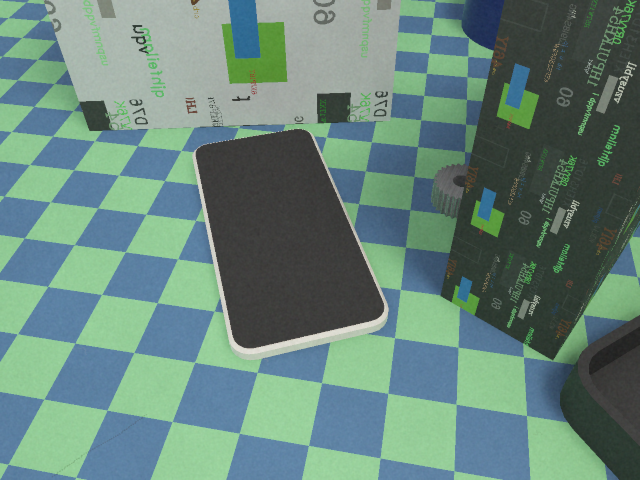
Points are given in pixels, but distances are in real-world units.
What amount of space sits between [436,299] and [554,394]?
69 millimetres

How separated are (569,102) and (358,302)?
135 mm

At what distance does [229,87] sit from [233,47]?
28 millimetres

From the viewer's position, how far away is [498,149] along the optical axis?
22.6cm

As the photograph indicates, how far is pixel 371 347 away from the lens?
28.2 cm

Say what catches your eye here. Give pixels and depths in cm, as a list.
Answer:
- phone (283, 246): 31.6 cm

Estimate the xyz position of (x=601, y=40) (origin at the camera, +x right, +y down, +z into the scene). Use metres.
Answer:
(0.084, -0.059, 0.179)

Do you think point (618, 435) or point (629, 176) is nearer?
point (629, 176)

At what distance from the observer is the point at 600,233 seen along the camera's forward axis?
219 millimetres

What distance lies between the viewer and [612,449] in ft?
0.770

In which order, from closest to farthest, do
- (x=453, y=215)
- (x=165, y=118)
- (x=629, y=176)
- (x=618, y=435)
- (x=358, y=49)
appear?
(x=629, y=176) < (x=618, y=435) < (x=453, y=215) < (x=358, y=49) < (x=165, y=118)

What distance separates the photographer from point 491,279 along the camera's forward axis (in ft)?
0.886

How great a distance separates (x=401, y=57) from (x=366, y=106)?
0.298ft

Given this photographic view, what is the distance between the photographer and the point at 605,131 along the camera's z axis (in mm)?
195

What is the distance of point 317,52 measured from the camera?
0.366 meters

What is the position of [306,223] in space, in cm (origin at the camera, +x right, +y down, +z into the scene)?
(-0.7, -0.9, 32.7)

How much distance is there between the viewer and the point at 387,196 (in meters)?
0.354

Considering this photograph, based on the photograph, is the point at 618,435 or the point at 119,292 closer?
the point at 618,435
